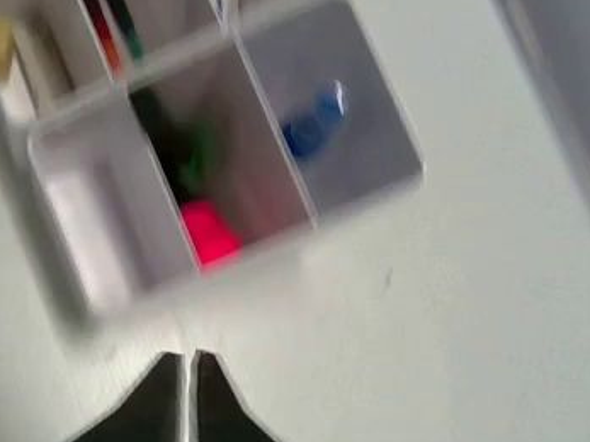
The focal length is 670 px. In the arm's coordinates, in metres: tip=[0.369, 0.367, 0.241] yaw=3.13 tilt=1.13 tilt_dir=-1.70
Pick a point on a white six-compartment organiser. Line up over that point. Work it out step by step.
White six-compartment organiser: pixel (237, 79)
Where the gripper would land: (103, 414)
Error right in the picture ≈ 0.044 m
Error up in the picture ≈ 0.148 m
Picture right, in the arm's axes = (cos(yaw), sin(yaw)) = (cos(3.13), sin(3.13)) = (-1.000, 0.012)
Picture up, in the arm's axes = (-sin(yaw), cos(yaw)) = (-0.012, -1.000)
Move = error right × picture right + error up × picture up = 0.044 × (-1.000, 0.012) + 0.148 × (-0.012, -1.000) = (-0.046, -0.147) m
Goal = tip + move = (0.369, 0.367) + (-0.046, -0.147) = (0.323, 0.220) m
Length of the move = √((-0.046)² + (-0.147)²) = 0.154 m
Lined up before moving (within 0.02 m)? 0.154 ≥ 0.02, so no
